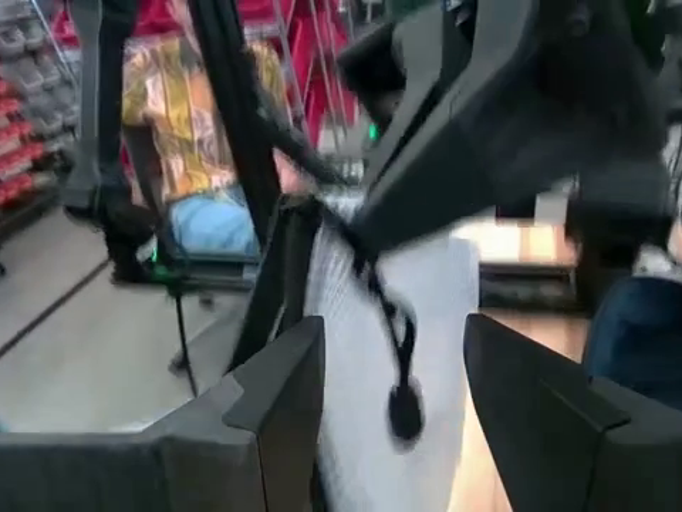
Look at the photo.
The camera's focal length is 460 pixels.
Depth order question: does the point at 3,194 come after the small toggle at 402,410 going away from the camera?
Yes.
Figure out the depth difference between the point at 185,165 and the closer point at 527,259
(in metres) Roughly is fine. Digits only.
0.96
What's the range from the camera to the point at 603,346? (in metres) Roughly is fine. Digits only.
0.32
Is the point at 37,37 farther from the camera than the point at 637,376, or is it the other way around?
point at 37,37
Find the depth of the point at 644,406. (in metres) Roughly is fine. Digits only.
0.06
